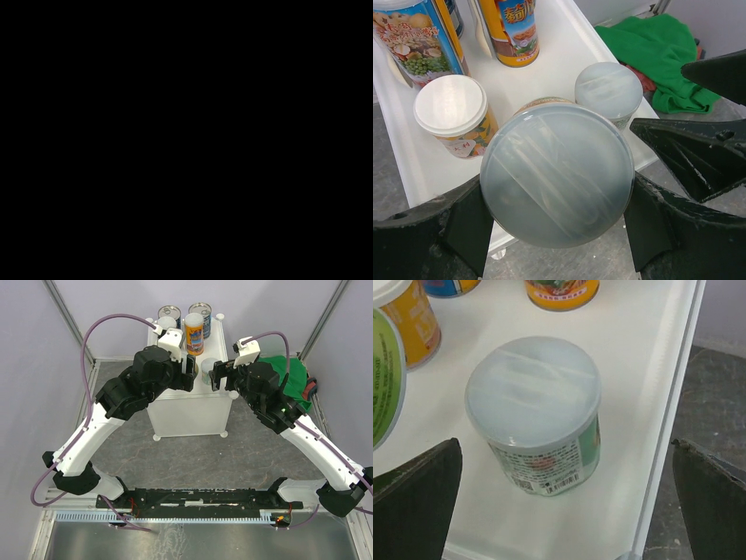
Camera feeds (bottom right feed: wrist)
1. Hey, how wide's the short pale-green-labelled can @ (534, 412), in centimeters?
6.2cm
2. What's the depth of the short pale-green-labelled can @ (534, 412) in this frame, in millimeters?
173mm
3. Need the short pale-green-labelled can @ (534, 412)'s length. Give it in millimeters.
88mm
